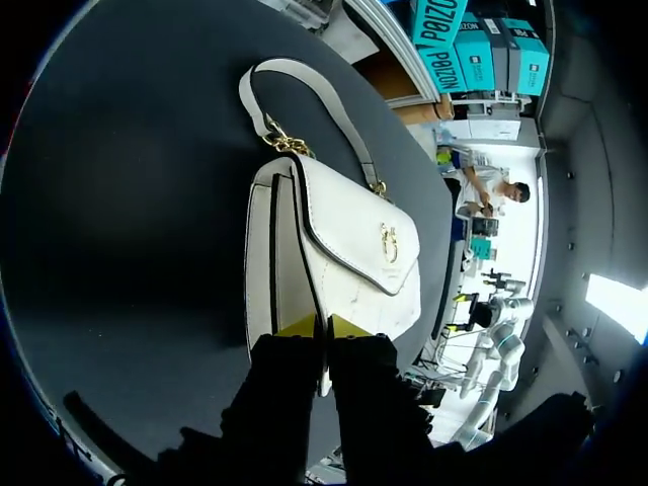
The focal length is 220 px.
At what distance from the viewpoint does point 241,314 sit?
14.1 centimetres

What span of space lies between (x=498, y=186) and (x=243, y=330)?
6.631 ft

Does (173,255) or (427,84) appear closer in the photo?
(173,255)

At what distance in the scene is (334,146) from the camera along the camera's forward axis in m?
0.200

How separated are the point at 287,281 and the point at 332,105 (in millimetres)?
173

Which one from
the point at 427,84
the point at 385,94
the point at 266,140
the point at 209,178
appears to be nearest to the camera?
the point at 209,178

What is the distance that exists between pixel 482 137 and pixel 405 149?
4931 mm

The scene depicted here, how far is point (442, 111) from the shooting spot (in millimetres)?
820

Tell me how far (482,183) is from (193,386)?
202.2cm

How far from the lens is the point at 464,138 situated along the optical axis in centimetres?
364.9

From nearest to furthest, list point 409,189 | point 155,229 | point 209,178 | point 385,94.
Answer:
point 155,229 → point 209,178 → point 409,189 → point 385,94

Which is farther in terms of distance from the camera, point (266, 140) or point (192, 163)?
point (266, 140)

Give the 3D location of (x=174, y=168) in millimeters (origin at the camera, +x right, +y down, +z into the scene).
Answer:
(-86, -42, 97)

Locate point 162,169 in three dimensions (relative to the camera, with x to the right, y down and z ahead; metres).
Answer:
(-0.091, -0.040, 0.091)

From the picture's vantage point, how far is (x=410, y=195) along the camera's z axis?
37.8cm

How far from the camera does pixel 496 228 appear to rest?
3.413m

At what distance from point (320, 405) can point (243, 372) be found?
162 mm

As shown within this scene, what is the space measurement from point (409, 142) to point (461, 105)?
158.01 inches

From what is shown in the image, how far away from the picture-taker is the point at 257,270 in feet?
0.405

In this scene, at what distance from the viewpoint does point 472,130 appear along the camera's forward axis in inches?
127.37

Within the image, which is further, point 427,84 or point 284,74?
point 427,84

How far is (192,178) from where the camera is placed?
10.7 cm

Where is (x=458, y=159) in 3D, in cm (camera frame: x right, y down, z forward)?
(284.5, -172.8, 365.1)
